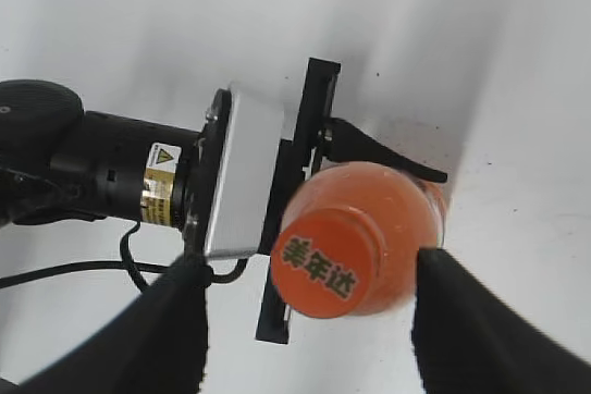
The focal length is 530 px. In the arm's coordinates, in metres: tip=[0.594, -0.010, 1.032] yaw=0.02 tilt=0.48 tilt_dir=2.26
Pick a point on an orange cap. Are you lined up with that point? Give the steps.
Orange cap: pixel (325, 257)
Going straight down, the gripper lands at: (334, 269)
Gap right in the picture ≈ -0.003 m
Gap up in the picture ≈ 0.003 m
Picture right, in the arm's axes = (cos(yaw), sin(yaw)) = (cos(0.02), sin(0.02)) = (1.000, 0.020)
Picture up, in the arm's axes = (-sin(yaw), cos(yaw)) = (-0.020, 1.000)
Move = gap right × picture right + gap up × picture up = -0.003 × (1.000, 0.020) + 0.003 × (-0.020, 1.000) = (-0.003, 0.003) m
Target = tip + move = (0.594, -0.010) + (-0.003, 0.003) = (0.591, -0.007) m
Distance to move = √((-0.003)² + 0.003²) = 0.004 m
Lined up (within 0.02 m)? 0.004 < 0.02, so yes
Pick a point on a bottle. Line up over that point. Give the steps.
Bottle: pixel (359, 220)
Going straight down, the gripper lands at: (334, 269)
Gap right in the picture ≈ 0.005 m
Gap up in the picture ≈ 0.012 m
Picture right, in the arm's axes = (cos(yaw), sin(yaw)) = (cos(0.02), sin(0.02)) = (1.000, 0.020)
Picture up, in the arm's axes = (-sin(yaw), cos(yaw)) = (-0.020, 1.000)
Move = gap right × picture right + gap up × picture up = 0.005 × (1.000, 0.020) + 0.012 × (-0.020, 1.000) = (0.005, 0.012) m
Target = tip + move = (0.594, -0.010) + (0.005, 0.012) = (0.599, 0.002) m
Distance to move = √(0.005² + 0.012²) = 0.013 m
Lined up to begin with (within 0.02 m)? 0.013 < 0.02, so yes
